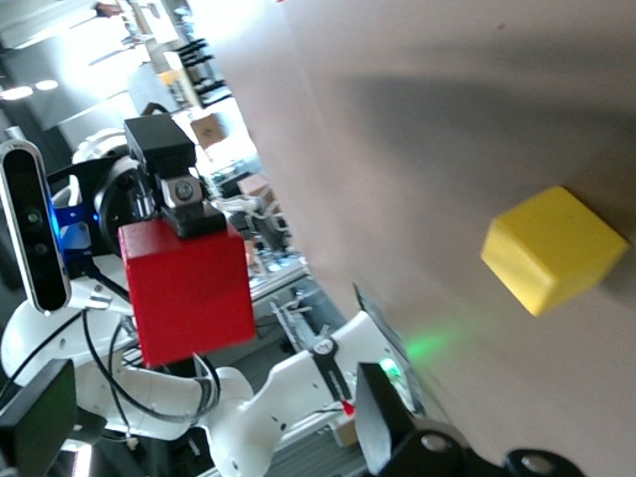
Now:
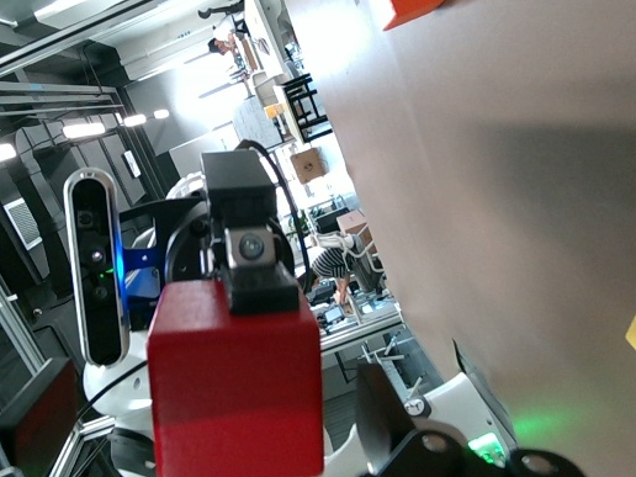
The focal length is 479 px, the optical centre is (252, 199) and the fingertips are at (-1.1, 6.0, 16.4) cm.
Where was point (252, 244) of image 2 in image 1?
[184, 188]
